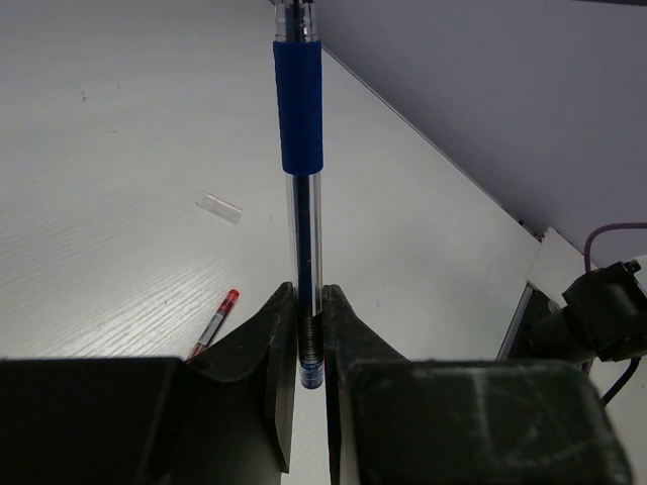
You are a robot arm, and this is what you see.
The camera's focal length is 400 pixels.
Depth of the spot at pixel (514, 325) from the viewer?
49.4 centimetres.
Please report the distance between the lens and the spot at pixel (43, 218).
The depth is 31.3 centimetres.
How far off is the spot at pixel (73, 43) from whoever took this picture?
44.2 centimetres or so.
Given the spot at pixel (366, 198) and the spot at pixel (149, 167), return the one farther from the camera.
The spot at pixel (366, 198) is farther.
